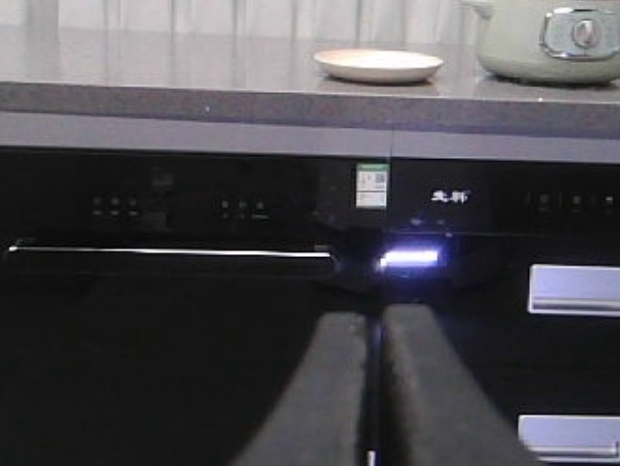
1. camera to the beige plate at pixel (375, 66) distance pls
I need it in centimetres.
143.4 centimetres
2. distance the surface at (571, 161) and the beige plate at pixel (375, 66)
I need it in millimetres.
346 millimetres
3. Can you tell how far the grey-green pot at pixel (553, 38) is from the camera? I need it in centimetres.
129.3 centimetres
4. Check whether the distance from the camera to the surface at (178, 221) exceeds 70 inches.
Nope
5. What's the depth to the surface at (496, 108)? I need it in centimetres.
123.9 centimetres
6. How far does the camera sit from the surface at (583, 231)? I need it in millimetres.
1304 millimetres
